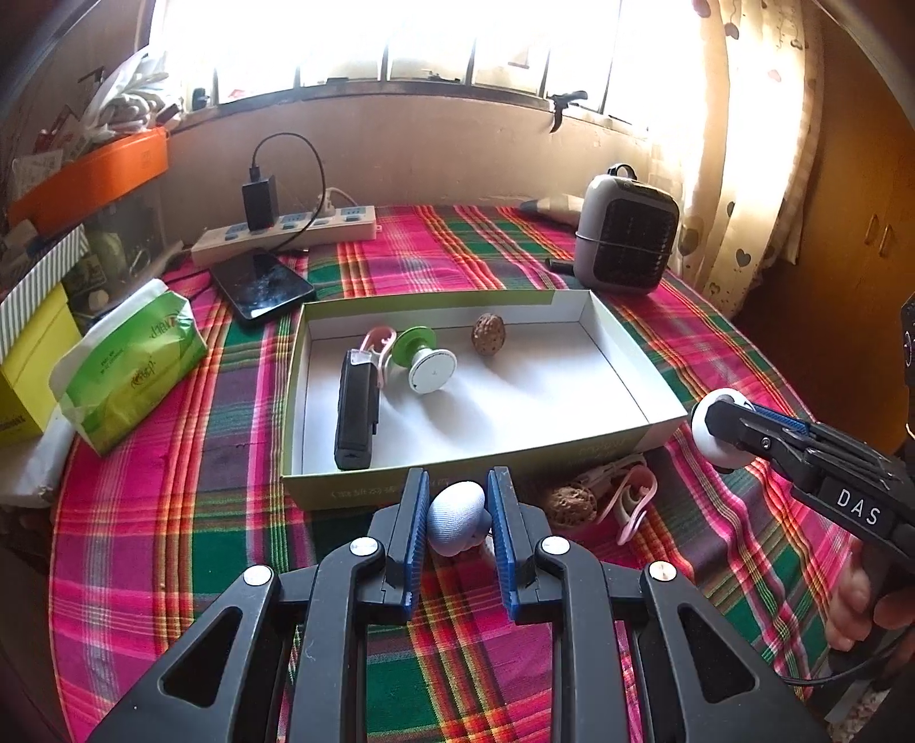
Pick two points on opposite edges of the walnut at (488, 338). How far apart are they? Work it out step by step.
Physical size: about 3.1 cm
Edge pixels: (488, 313), (488, 355)
Size in pixels = 355 - 313 = 42 px
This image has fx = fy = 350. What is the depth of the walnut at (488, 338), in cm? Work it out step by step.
Distance from the camera = focal length * physical size / size in pixels = 350 * 3.1 / 42 = 25.8 cm
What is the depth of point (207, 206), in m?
0.412
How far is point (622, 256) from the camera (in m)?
0.331
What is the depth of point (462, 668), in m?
0.122
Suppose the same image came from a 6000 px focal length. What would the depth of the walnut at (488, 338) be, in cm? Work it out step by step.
Distance from the camera = focal length * physical size / size in pixels = 6000 * 3.1 / 42 = 442.9 cm
